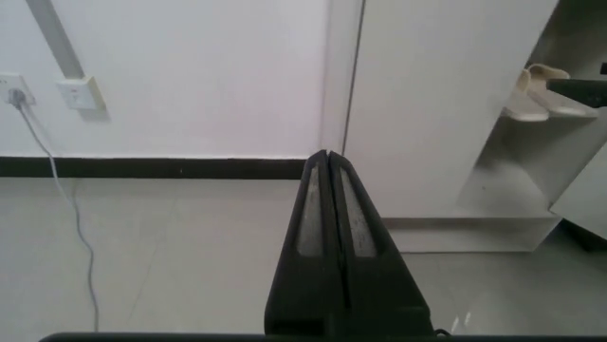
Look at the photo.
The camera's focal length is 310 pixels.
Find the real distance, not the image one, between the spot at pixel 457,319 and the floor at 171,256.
69.9 cm
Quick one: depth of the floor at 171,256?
77.3 cm
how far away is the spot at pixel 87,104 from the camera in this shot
77.4 cm
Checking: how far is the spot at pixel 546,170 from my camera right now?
73.1 cm
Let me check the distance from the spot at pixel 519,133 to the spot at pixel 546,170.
13.4 cm
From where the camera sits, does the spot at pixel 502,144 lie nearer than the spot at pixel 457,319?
No
